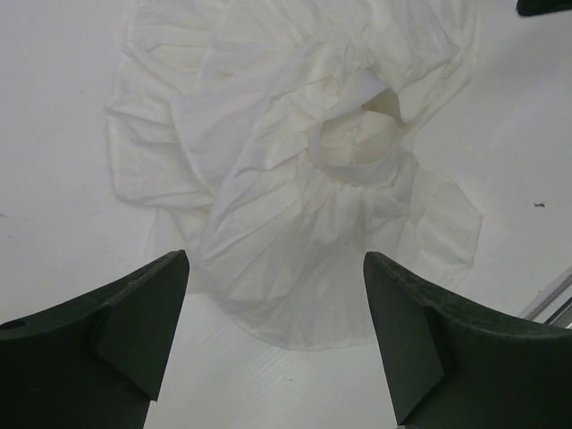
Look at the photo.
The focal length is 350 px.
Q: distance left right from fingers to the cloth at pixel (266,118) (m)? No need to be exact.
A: Maybe 0.01 m left.
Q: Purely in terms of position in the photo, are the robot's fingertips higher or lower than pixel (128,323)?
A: In the photo, the robot's fingertips appear higher than pixel (128,323).
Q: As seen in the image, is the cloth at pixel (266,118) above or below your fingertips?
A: The cloth at pixel (266,118) appears above the fingertips in the image.
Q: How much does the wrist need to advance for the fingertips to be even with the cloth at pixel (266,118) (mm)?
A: Looks like 151 mm.
